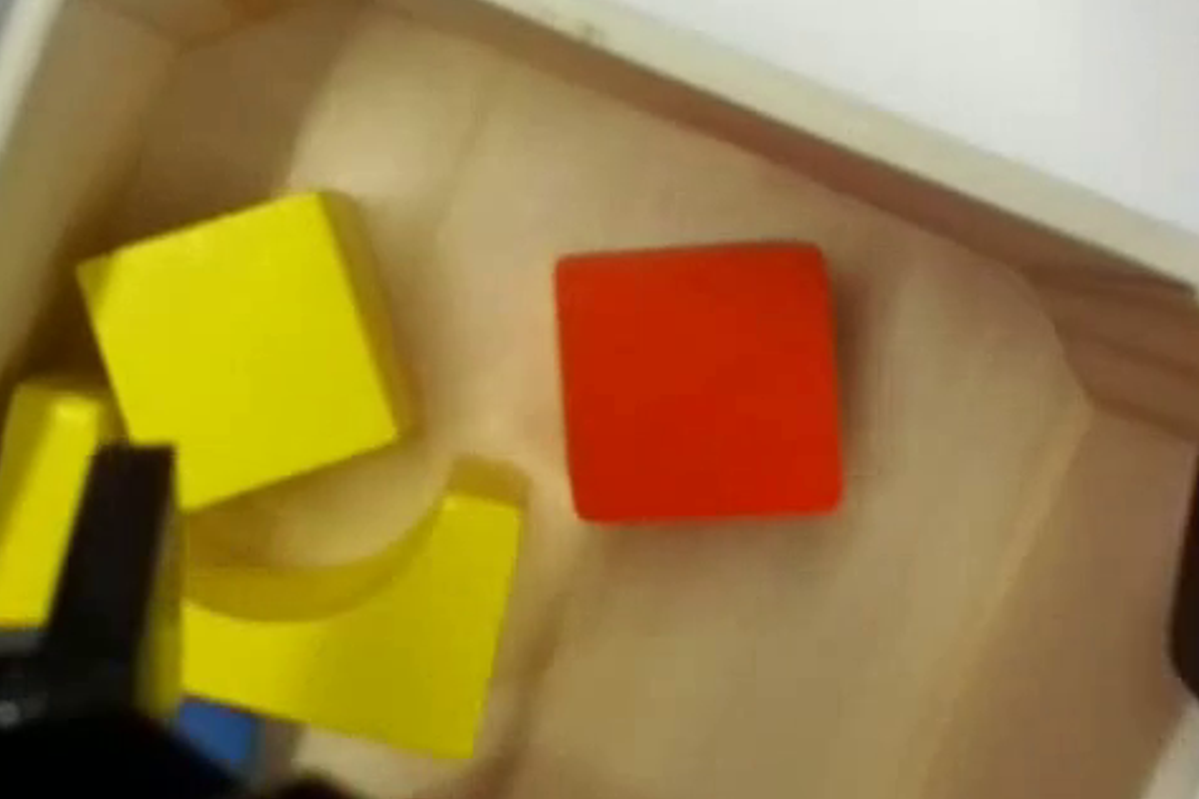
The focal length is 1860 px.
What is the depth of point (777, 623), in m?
0.23
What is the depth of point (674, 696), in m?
0.23
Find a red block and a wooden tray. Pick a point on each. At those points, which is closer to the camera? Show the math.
Red block: at (704, 380), depth ≈ 19.9 cm
Wooden tray: at (577, 18), depth ≈ 16.9 cm
Depths: 16.9 < 19.9
Closer to the camera: wooden tray
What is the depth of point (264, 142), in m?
0.23
